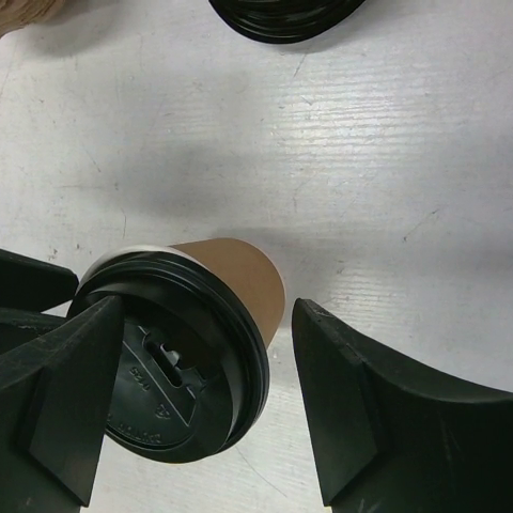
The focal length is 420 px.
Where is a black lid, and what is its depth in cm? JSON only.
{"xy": [191, 384], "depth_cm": 15.1}
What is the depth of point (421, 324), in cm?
21.2
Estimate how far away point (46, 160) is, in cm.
29.4
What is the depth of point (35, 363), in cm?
8.6
